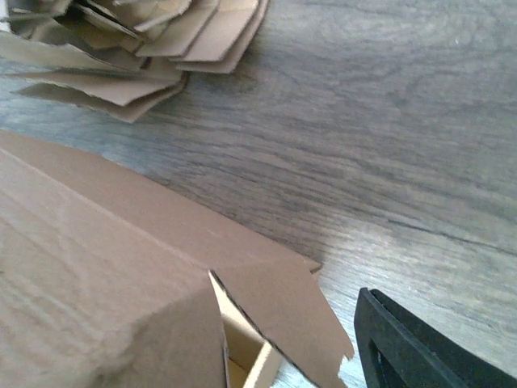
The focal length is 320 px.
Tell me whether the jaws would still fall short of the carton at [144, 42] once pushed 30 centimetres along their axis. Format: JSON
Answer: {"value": false}
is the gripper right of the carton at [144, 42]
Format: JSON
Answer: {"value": true}
